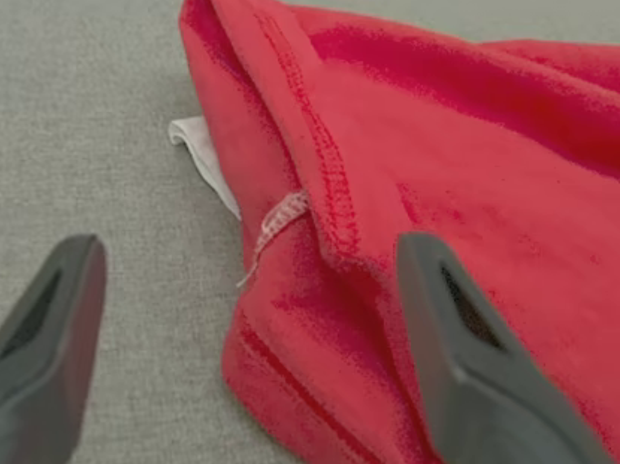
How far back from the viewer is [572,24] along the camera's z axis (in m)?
0.370

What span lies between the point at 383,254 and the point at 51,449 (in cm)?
9.0

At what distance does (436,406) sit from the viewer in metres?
0.088

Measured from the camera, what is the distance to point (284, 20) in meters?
0.230

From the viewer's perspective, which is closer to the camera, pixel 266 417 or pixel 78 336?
pixel 78 336

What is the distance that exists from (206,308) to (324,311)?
0.138ft

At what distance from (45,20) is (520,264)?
0.799 feet

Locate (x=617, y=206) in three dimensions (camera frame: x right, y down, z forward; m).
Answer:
(0.073, -0.006, 0.178)

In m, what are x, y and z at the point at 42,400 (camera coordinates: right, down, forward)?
(-0.029, 0.018, 0.078)

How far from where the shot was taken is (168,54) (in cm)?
29.7

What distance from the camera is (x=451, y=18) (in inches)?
13.97

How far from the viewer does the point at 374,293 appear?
0.524 feet

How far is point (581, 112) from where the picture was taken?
198 mm

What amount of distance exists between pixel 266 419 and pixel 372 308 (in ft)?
0.119

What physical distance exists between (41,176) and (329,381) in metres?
0.122

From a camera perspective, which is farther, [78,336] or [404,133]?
[404,133]

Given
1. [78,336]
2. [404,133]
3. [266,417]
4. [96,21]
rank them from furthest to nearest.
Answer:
[96,21]
[404,133]
[266,417]
[78,336]

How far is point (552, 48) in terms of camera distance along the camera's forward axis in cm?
23.1

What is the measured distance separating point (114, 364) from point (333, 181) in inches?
2.77

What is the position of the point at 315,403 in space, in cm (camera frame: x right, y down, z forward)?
(0.1, 3.8, 16.2)

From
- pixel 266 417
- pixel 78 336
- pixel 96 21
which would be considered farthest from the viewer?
pixel 96 21

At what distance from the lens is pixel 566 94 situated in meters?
0.200

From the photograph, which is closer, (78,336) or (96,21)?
(78,336)
